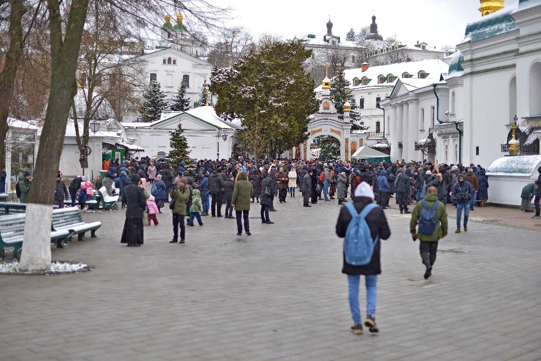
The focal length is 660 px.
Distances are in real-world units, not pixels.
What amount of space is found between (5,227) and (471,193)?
11.9m

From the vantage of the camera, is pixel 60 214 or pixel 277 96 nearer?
pixel 60 214

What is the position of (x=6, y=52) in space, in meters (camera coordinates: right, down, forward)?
(-5.34, -2.59, 13.42)

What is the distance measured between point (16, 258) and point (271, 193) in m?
9.76

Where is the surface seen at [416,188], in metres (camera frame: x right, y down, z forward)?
(6.12, 0.32, 27.86)

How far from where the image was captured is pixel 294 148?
69938 millimetres

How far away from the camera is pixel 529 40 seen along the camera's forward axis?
1304 inches

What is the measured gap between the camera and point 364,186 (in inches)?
303

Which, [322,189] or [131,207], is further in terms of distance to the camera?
[322,189]

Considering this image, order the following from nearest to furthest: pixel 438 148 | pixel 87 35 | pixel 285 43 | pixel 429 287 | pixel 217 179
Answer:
pixel 429 287
pixel 87 35
pixel 217 179
pixel 438 148
pixel 285 43

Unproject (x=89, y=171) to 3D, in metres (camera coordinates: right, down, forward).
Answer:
(-11.81, -0.62, 43.44)

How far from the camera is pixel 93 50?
32062 millimetres

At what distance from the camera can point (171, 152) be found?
38.7 m

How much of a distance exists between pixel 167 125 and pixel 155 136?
1616 mm

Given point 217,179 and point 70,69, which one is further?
point 217,179

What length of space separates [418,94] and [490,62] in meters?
21.5

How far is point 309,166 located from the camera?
33.5 meters

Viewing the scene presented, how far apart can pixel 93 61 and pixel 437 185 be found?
91.5ft

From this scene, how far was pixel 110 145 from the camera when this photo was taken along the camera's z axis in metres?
49.1

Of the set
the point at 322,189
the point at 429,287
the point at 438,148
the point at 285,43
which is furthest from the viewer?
the point at 285,43

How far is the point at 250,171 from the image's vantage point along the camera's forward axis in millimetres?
31766

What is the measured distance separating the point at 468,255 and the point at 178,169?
18.4m

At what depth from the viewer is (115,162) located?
1737 inches
